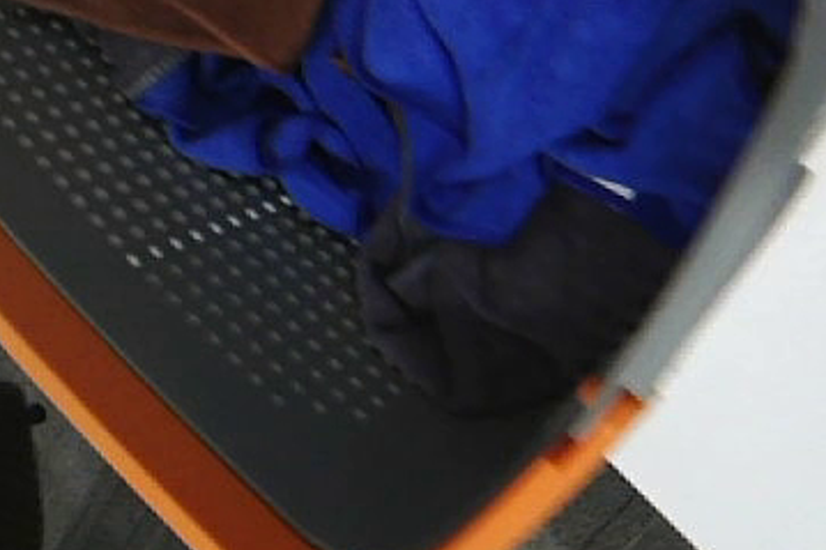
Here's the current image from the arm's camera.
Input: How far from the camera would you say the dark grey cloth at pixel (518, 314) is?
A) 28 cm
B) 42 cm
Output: B
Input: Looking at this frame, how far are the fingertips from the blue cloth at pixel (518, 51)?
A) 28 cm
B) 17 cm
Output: A
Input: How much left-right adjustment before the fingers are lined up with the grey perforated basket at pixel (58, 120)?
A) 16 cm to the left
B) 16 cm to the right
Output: A
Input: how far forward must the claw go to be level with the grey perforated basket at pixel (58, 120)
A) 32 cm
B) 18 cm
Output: A
